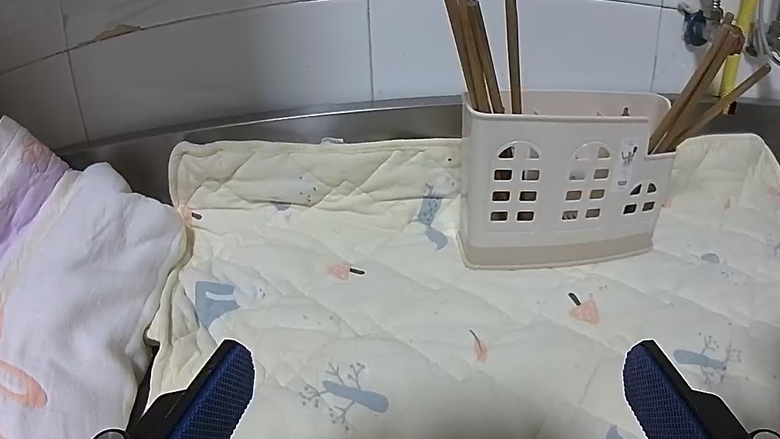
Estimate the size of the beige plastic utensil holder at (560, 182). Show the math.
Actual span ≈ 15.6 cm
Opposite edges: (566, 265), (569, 92)
Span in pixels = √((569 - 566)² + (265 - 92)²) = 173 px
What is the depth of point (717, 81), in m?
0.52
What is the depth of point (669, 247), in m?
0.43
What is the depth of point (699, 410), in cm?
7.5
